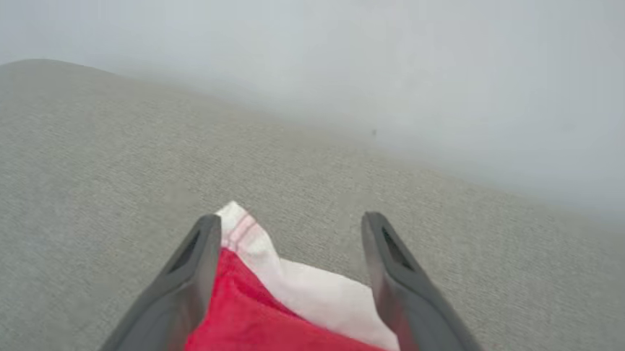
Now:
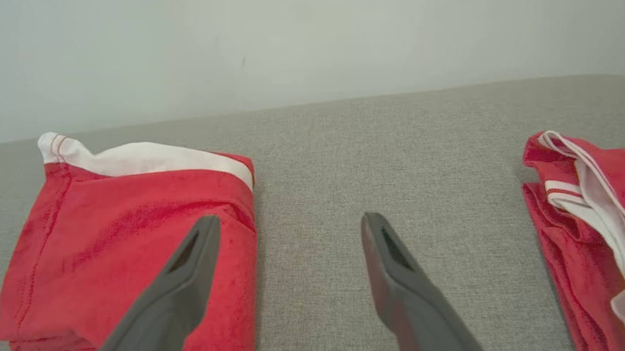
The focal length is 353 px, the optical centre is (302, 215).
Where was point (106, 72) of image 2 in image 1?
[255, 35]
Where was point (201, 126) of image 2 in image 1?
[359, 175]
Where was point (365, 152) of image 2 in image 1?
[587, 346]
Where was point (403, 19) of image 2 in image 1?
out of view
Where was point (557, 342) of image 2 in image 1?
out of view
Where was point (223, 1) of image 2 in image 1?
[435, 9]
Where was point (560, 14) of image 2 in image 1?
out of view
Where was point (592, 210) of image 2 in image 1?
out of view
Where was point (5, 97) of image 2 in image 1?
[137, 18]
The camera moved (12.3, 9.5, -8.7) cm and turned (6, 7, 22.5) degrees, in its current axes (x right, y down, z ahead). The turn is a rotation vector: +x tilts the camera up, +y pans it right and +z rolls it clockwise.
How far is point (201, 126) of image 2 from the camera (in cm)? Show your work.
In image 1: (359, 175)
Lens distortion: small
Without the rotation = (359, 175) rotated by (-6, -7, -22.5) degrees = (304, 201)
Parallax in x = 304 - 201 = 103 px
Pixels from centre = 304 - 302 = 2 px
Depth = (focal length * move right - pixels from centre * move ahead) / parallax = (353 * 12.3 - 2 * (-8.7)) / 103 = (4341.9 - (-17.4)) / 103 = 4359.3 / 103 = 42.3 cm
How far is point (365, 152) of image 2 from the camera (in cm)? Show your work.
In image 1: (587, 346)
Lens distortion: too large to triangulate
Depth by eye ≈ 32.4 cm
